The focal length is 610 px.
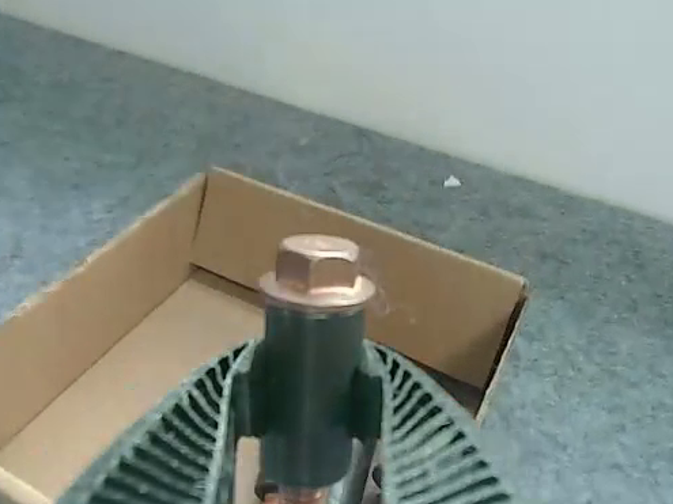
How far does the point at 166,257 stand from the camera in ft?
0.913

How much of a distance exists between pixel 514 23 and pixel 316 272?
283 millimetres

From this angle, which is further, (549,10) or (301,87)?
(301,87)

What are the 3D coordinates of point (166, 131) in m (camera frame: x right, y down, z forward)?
(-0.113, -0.081, 0.409)

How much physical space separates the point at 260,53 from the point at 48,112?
0.494 ft

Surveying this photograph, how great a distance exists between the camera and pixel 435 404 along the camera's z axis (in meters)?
0.103

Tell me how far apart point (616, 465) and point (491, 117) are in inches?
8.57

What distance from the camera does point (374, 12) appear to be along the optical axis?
0.375 meters

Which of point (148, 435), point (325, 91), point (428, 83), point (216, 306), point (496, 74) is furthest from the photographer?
point (325, 91)

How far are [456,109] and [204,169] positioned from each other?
162 mm

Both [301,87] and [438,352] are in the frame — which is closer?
[438,352]

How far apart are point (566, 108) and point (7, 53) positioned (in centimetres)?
42.3

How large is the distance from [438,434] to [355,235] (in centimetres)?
16.4

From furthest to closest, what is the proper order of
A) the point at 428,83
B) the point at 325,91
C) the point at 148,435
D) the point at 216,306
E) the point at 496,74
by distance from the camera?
1. the point at 325,91
2. the point at 428,83
3. the point at 496,74
4. the point at 216,306
5. the point at 148,435

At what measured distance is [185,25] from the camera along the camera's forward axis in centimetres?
45.5

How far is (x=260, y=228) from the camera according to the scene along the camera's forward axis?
27.7 centimetres

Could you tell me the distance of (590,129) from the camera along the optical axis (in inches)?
13.81

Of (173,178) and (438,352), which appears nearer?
(438,352)

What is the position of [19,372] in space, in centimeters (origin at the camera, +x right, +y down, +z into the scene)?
(-11.2, 4.3, 22.1)

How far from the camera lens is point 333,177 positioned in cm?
37.7

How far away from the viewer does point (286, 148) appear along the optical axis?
1.312ft

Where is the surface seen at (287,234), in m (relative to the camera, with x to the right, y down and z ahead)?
(-0.022, -0.008, 0.271)

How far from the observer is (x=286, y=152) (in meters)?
0.395
